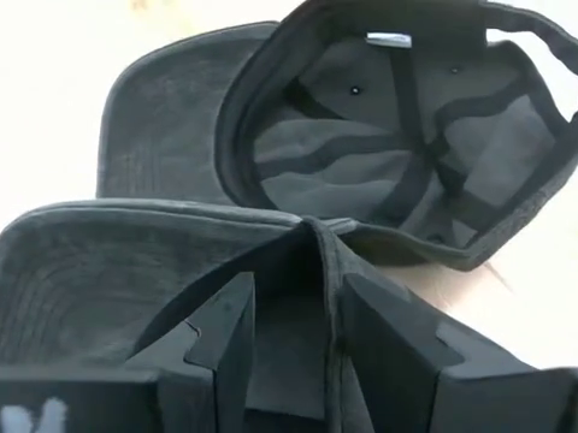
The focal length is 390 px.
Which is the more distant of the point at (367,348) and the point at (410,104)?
The point at (410,104)
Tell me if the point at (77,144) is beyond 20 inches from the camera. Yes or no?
No
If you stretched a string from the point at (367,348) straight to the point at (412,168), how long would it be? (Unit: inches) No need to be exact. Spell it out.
Seven inches
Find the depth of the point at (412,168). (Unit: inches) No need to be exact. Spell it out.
Nine inches
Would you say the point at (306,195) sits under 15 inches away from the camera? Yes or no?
Yes
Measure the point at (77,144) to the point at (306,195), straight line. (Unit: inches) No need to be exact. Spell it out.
Six inches
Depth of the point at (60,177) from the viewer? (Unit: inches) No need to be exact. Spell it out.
Nine inches
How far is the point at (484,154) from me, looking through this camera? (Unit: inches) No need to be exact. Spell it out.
Eight inches
